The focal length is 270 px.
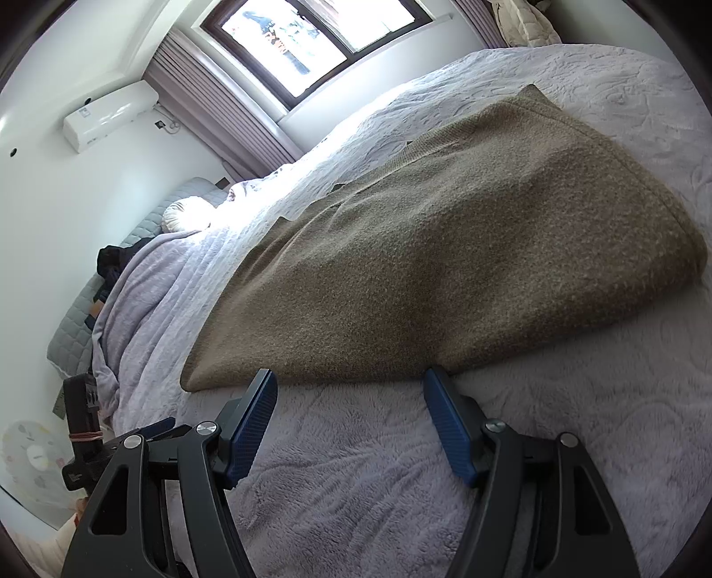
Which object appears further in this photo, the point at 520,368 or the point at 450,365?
the point at 450,365

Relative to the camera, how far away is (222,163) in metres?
2.16

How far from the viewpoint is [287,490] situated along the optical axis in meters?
0.11

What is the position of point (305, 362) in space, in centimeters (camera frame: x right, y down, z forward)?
(-2.5, 3.5, 15.7)

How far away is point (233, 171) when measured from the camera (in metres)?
2.22

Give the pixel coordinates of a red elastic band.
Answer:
(84, 436)

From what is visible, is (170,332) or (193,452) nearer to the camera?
(193,452)

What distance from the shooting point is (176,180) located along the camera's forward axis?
1747mm

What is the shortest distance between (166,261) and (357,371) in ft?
4.09

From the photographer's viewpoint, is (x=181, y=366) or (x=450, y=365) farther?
(x=181, y=366)

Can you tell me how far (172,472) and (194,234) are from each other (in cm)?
145.6

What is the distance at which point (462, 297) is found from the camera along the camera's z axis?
0.11 metres

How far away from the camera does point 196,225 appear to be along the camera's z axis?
1.33m

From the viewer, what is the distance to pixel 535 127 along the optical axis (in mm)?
122

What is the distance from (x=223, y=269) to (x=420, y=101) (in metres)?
0.72

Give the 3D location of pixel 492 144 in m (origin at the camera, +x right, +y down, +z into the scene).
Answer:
(0.100, -0.111, 0.149)

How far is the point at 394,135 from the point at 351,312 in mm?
384

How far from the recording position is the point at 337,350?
0.15 meters
